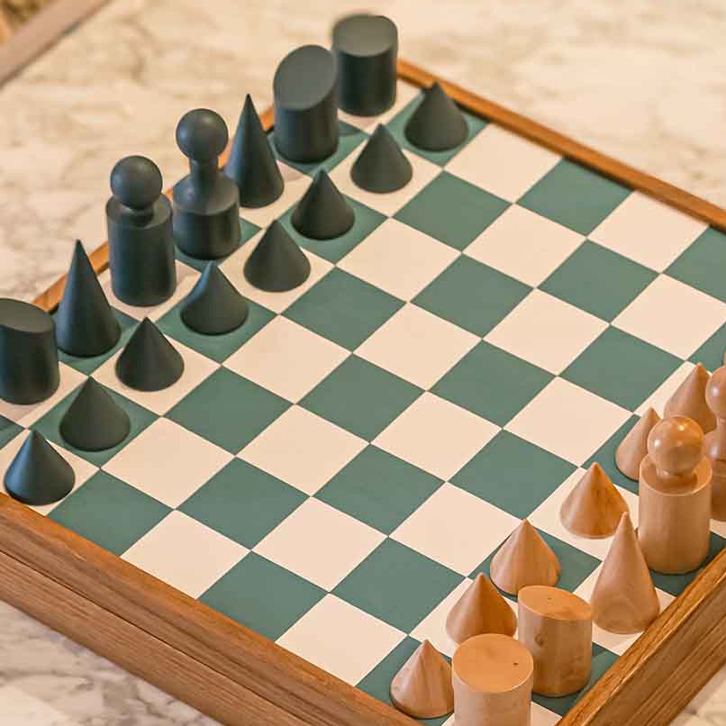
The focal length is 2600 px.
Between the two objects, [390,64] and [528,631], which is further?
[390,64]

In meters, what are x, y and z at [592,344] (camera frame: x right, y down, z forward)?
(0.14, -0.01, 1.59)

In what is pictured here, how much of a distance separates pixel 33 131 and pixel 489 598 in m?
0.66

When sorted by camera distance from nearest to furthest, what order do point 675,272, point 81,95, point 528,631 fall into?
point 528,631 → point 675,272 → point 81,95

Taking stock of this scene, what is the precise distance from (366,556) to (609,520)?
0.45ft

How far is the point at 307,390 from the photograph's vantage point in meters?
1.56

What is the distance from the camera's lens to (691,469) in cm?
140

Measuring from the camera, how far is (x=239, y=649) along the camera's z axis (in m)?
1.41

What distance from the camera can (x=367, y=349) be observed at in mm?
1585

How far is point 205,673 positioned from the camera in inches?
57.3

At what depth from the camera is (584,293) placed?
63.6 inches

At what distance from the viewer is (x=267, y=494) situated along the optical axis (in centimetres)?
150

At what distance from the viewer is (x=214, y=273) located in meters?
1.58

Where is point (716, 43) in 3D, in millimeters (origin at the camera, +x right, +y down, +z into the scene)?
(266, -240, 1958)

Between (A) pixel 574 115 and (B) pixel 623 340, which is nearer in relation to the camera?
(B) pixel 623 340

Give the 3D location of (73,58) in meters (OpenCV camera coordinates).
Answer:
(-0.22, -0.23, 1.96)

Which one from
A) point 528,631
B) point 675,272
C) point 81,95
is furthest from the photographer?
point 81,95

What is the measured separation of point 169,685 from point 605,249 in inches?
15.6

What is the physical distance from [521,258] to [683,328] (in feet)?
0.38

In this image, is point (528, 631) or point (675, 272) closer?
point (528, 631)

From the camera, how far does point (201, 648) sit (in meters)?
1.44

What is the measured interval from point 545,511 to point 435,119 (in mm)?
330

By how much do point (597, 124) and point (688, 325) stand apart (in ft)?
1.10
